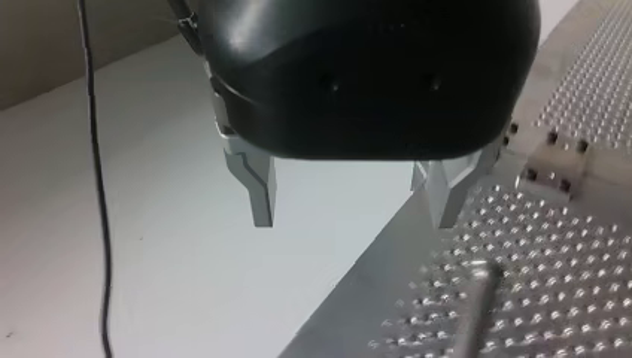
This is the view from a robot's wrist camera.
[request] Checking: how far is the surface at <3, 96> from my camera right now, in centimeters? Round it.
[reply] about 194 centimeters
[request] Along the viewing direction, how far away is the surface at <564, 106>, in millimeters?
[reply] about 548 millimeters
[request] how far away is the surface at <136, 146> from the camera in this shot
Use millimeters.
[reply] about 1570 millimeters
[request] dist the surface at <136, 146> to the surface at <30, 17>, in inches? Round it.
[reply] about 36 inches
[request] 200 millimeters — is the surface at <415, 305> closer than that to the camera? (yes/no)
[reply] no
